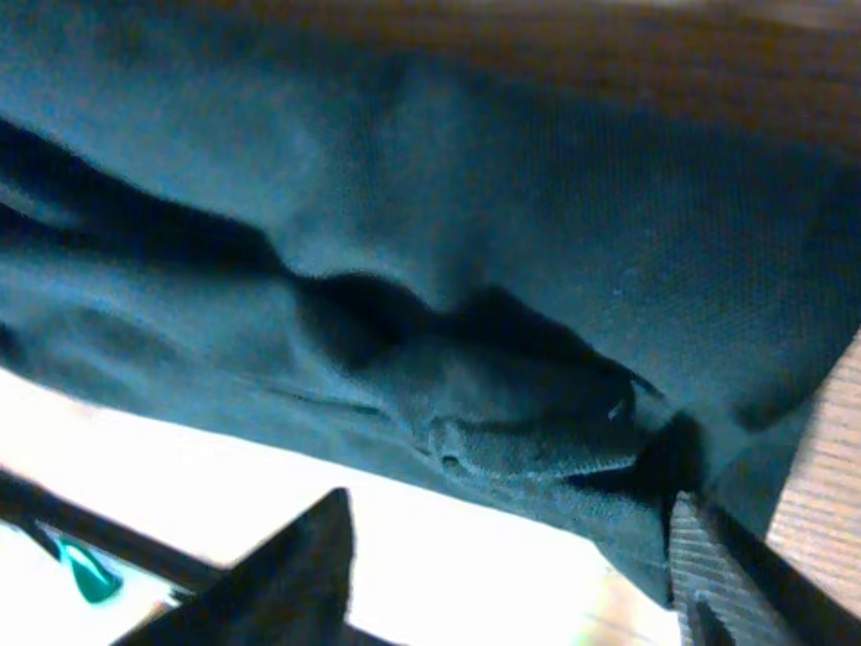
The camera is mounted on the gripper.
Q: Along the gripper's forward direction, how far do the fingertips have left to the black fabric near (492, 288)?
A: 0.019 m
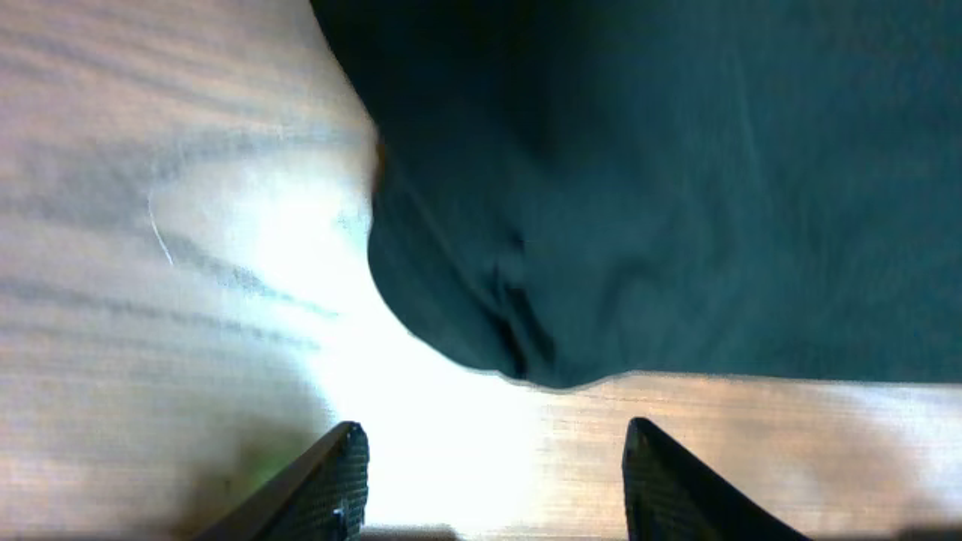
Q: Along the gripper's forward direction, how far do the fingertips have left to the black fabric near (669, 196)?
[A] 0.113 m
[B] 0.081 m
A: A
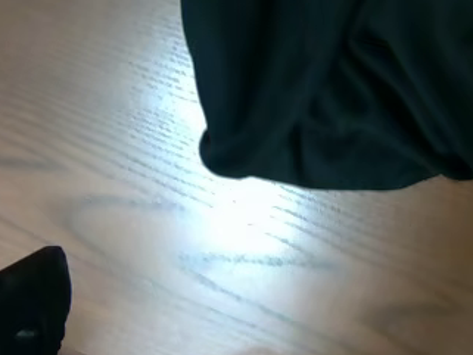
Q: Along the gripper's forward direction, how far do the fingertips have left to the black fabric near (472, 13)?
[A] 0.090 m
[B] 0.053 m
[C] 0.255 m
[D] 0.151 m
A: D
